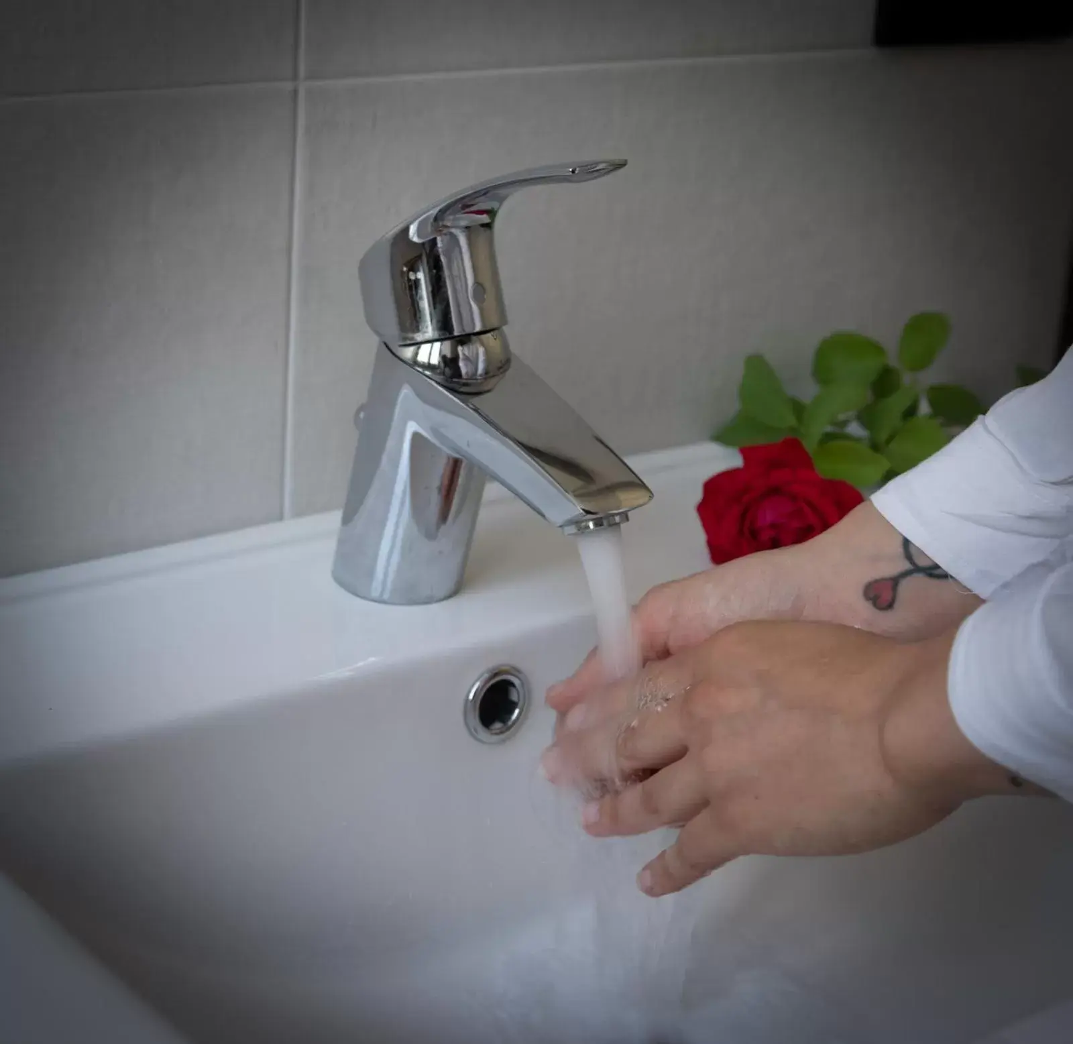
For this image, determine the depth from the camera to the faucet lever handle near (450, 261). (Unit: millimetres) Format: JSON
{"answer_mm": 792}
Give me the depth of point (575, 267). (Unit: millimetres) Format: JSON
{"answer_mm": 976}
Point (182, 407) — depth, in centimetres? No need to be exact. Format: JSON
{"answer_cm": 89}
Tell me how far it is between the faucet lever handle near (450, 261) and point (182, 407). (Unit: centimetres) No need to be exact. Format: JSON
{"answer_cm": 16}
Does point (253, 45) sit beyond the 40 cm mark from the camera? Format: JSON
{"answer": true}
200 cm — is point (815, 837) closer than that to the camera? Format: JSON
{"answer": true}
